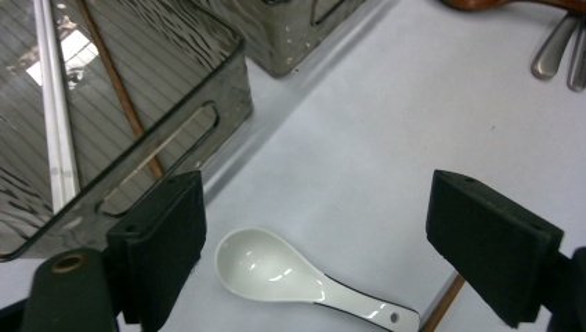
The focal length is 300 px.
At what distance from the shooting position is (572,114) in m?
0.239

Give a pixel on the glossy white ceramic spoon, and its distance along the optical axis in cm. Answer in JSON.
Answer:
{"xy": [290, 273], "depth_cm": 19.3}

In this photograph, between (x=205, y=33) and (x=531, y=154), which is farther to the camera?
(x=531, y=154)

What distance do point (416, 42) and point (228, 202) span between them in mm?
206

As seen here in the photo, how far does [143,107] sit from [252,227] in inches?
5.13

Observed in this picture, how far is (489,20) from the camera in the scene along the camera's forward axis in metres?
0.266

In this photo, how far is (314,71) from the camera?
0.246m

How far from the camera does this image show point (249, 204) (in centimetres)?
21.3

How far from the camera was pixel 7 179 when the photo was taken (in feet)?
0.638

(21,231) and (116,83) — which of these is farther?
(116,83)

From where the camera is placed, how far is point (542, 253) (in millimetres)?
61

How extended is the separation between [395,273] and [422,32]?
0.664ft

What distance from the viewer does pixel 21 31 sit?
0.251 meters

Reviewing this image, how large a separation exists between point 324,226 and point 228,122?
3.83 inches

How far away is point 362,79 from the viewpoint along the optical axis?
24.5cm

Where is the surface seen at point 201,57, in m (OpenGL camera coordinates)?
(-0.070, 0.083, -0.229)

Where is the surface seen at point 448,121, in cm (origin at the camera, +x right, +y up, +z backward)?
(12.3, 3.6, -23.5)

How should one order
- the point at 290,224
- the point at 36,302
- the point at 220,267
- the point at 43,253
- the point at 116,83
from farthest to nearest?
the point at 116,83 > the point at 290,224 > the point at 220,267 > the point at 43,253 > the point at 36,302
